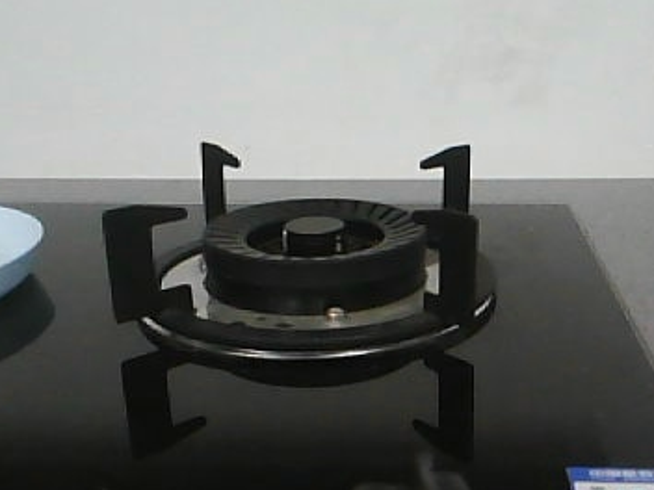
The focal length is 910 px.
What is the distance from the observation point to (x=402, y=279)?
42.1 centimetres

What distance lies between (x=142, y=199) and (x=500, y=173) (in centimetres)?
27.6

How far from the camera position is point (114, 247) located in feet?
1.269

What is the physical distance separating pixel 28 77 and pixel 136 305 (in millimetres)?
395

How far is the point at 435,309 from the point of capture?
0.397 m

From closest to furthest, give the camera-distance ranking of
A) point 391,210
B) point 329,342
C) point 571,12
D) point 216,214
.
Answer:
1. point 329,342
2. point 391,210
3. point 216,214
4. point 571,12

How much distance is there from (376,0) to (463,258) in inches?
14.19

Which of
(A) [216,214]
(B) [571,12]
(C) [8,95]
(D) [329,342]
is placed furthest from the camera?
(C) [8,95]

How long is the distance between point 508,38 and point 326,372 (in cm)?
40.3

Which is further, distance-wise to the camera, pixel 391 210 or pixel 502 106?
pixel 502 106

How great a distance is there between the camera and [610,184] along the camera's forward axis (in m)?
0.693

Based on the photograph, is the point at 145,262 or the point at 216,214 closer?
the point at 145,262

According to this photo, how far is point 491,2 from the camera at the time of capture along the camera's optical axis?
26.78 inches

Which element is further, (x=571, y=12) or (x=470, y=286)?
(x=571, y=12)

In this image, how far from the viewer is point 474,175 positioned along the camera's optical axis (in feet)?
2.378

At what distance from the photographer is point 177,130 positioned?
73.8 cm

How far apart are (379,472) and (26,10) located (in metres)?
0.546

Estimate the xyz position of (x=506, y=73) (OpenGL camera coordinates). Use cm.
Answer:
(13.6, 13.0, -69.6)

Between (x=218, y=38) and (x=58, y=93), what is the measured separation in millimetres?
134

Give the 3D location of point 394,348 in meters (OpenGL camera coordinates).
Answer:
(0.028, -0.043, -0.382)

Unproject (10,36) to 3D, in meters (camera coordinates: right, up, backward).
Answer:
(-0.237, 0.156, -0.725)

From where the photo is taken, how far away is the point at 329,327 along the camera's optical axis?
1.276 feet

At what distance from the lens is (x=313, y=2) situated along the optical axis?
0.694m
